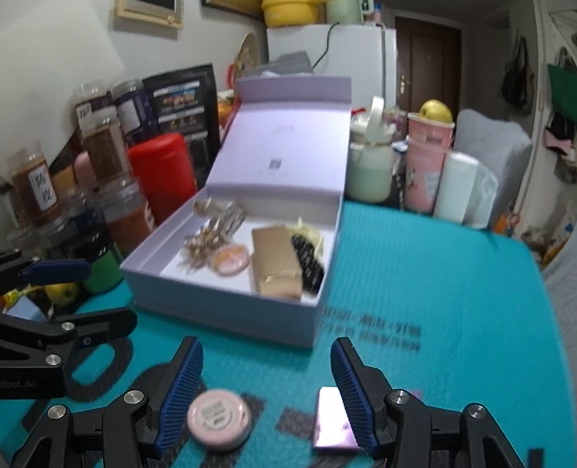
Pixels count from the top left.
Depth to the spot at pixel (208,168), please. about 51.3cm
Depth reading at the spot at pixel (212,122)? about 48.4cm
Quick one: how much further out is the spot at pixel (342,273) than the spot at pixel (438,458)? about 19.3cm
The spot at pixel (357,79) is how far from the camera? about 94.3cm
